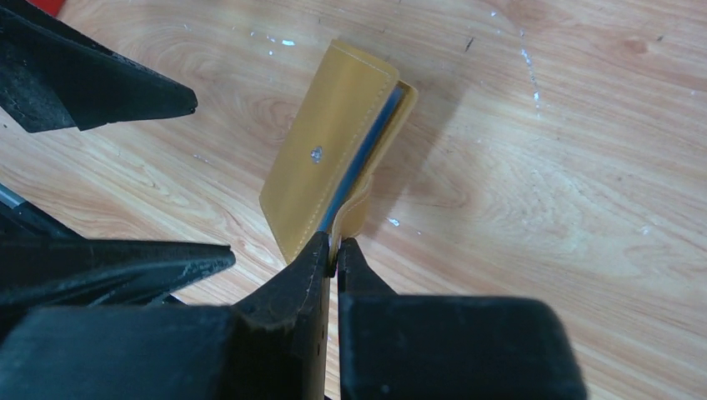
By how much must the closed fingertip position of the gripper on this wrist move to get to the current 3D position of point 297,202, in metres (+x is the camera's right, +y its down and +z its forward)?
(-0.020, -0.016, 0.029)

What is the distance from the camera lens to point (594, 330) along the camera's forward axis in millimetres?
183

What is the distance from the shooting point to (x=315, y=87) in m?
0.187

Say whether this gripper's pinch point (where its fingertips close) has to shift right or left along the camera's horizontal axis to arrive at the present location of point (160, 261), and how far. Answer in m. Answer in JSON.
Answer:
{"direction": "left", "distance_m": 0.058}

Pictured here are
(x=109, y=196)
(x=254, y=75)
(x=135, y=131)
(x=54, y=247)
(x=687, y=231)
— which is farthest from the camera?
(x=109, y=196)

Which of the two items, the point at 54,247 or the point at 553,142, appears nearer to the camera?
the point at 54,247

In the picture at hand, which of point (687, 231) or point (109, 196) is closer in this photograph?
point (687, 231)

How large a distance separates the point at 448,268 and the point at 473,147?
70 millimetres

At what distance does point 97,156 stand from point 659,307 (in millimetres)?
387

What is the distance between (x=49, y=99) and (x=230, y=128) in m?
0.100

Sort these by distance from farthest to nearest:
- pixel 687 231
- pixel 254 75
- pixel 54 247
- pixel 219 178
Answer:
pixel 219 178
pixel 254 75
pixel 687 231
pixel 54 247

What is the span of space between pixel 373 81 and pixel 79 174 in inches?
11.27

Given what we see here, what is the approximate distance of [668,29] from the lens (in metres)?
0.154

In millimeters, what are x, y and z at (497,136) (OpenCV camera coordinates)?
(76, -32, 184)

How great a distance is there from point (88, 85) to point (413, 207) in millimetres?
169

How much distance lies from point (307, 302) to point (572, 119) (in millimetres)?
161

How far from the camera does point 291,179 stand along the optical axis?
7.39 inches

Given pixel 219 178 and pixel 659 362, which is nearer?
pixel 659 362

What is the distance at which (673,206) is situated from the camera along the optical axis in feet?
0.534

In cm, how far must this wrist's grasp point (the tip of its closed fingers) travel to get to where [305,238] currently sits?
2.5

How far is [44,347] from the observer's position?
32 mm

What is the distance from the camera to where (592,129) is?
0.555ft

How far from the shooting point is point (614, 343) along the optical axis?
18.1 centimetres

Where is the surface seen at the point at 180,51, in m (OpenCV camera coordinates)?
(-0.117, -0.101, 0.245)

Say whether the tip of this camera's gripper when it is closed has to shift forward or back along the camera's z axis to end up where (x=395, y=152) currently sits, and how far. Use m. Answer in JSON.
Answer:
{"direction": "forward", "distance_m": 0.055}

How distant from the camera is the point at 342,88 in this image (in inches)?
6.60

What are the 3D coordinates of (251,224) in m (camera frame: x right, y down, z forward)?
(-0.068, 0.018, 0.248)
